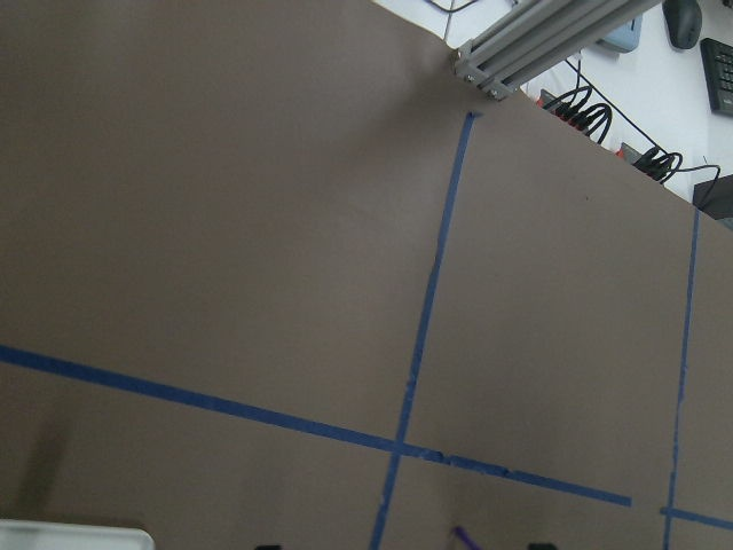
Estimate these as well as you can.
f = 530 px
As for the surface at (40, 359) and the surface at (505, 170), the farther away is the surface at (505, 170).
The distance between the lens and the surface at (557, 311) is 578 mm.
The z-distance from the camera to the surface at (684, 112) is 935 mm.
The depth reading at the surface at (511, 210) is 564 mm.
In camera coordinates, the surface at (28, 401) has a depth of 336 mm.
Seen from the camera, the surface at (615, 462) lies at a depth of 593 mm.
